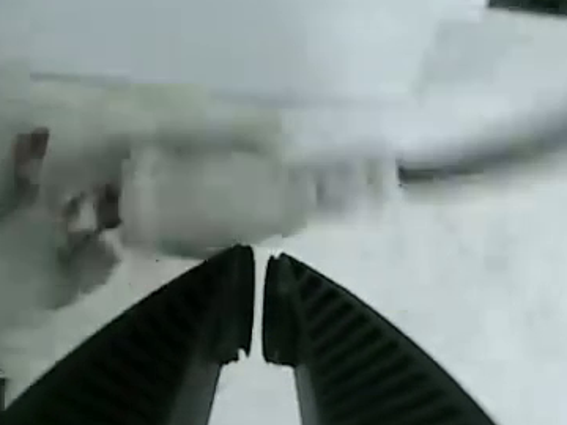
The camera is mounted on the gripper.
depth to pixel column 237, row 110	112 millimetres
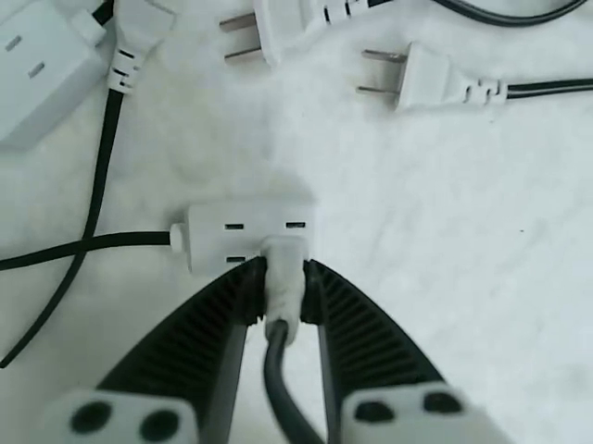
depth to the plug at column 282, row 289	122 millimetres
